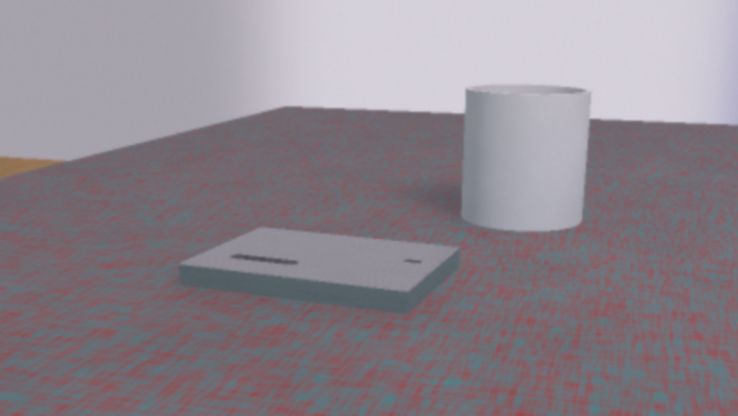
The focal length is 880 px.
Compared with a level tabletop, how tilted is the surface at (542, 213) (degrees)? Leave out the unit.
90
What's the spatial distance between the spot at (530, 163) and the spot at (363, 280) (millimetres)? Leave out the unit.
171
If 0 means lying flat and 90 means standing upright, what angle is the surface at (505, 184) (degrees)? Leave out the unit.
90
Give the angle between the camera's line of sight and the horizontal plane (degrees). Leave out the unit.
12
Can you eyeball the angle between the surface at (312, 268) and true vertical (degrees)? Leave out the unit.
90
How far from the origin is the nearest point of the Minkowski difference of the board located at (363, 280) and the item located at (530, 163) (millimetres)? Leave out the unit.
90
